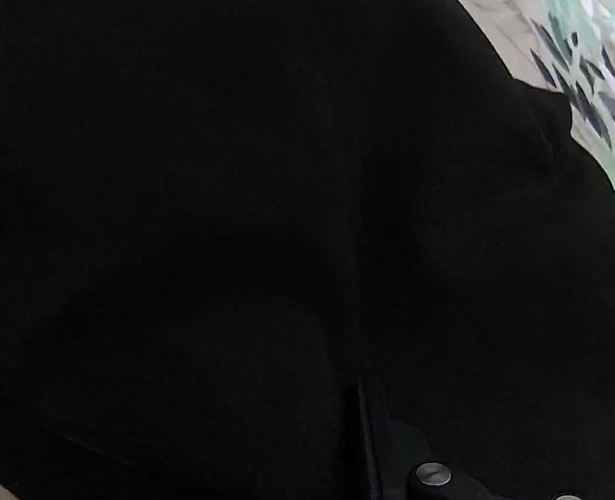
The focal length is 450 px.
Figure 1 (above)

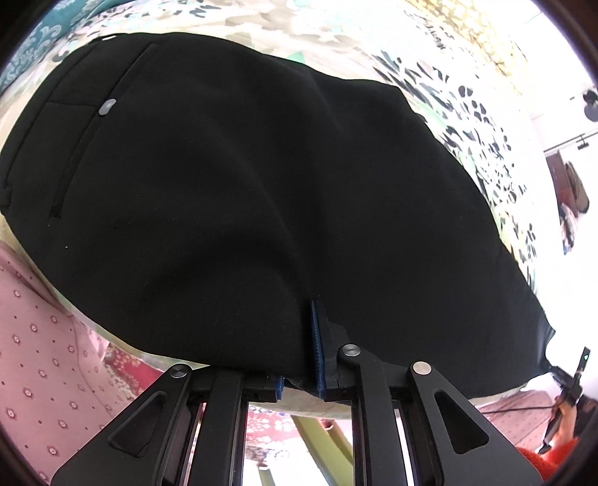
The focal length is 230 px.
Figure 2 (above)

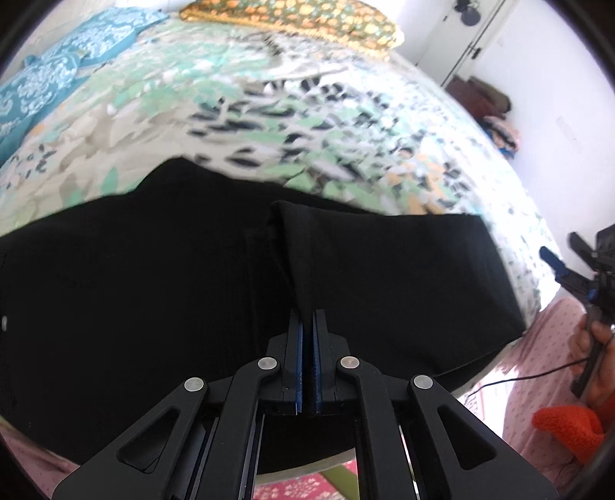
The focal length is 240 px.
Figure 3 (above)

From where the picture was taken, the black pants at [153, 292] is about 13.9 centimeters away.
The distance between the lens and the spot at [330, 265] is 18.5 centimeters.
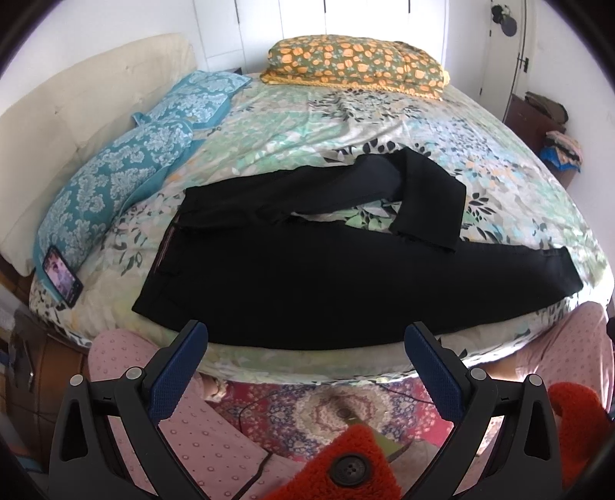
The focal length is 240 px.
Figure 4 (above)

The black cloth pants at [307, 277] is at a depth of 36.6 centimeters.
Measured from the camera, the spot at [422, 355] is 8.7 centimeters away.
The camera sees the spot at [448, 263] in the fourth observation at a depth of 35.6 centimeters.
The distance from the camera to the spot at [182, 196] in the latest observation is 54.8 centimeters.
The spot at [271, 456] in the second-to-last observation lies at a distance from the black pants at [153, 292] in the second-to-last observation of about 13.6 centimeters.
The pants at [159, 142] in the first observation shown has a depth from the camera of 9.7 centimeters.
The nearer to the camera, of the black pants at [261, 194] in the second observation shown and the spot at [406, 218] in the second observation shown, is the black pants at [261, 194] in the second observation shown.
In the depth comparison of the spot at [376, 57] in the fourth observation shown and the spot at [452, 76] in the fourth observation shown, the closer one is the spot at [376, 57] in the fourth observation shown.
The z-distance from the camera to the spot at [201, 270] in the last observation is 38.5 centimeters.
